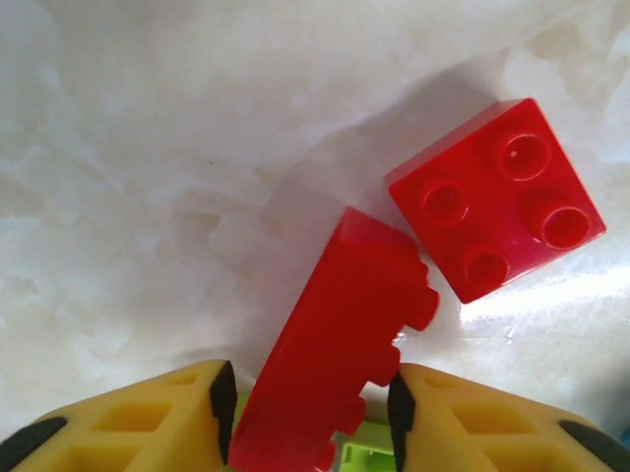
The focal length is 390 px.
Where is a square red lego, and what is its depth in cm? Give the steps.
Pixel: (497, 197)
Endpoints: (419, 241), (567, 158)
Apparent span = √((567 - 419)² + (241 - 158)²) = 170 px
Real span ≈ 3.1 cm
Distance = focal length × real span / apparent span = 390 × 3.1 / 170 = 7.1 cm
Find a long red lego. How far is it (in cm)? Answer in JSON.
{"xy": [335, 344], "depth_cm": 8.1}
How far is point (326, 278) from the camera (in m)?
0.078
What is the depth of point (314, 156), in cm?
9.9
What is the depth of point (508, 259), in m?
0.077
